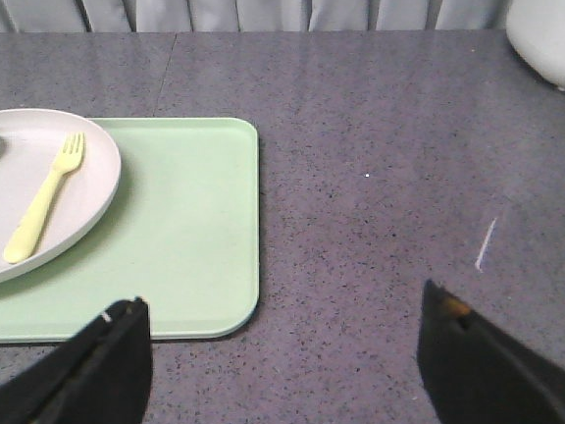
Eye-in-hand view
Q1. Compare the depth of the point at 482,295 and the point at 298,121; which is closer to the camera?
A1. Of the point at 298,121 and the point at 482,295, the one nearer the lens is the point at 482,295.

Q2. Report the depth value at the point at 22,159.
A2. The point at 22,159 appears at a camera distance of 47.8 cm.

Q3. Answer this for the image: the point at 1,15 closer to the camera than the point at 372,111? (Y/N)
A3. N

